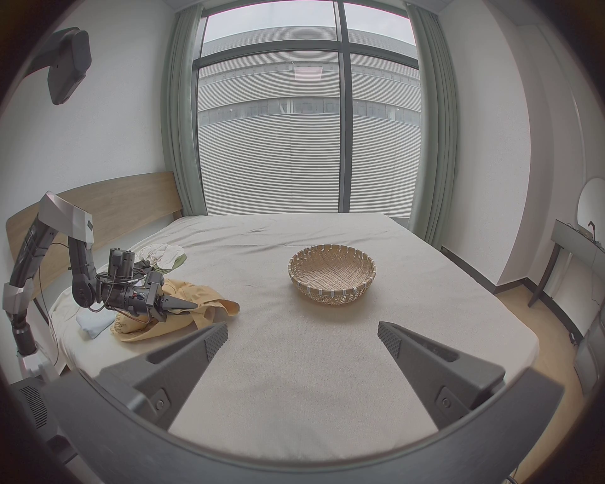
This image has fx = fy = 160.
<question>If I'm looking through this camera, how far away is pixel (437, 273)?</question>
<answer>0.535 metres</answer>
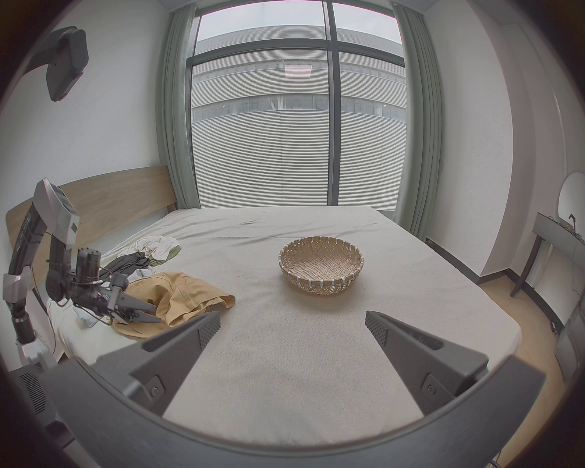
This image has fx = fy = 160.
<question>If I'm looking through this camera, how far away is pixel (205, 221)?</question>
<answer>1.061 metres</answer>
